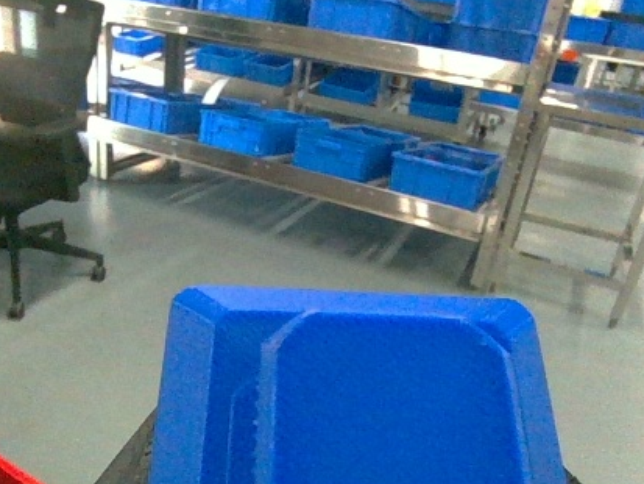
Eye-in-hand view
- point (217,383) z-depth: 6.6 cm
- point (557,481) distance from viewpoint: 6.9 cm
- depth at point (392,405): 6.6 cm
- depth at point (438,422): 6.6 cm
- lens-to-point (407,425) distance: 6.6 cm
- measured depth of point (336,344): 6.7 cm
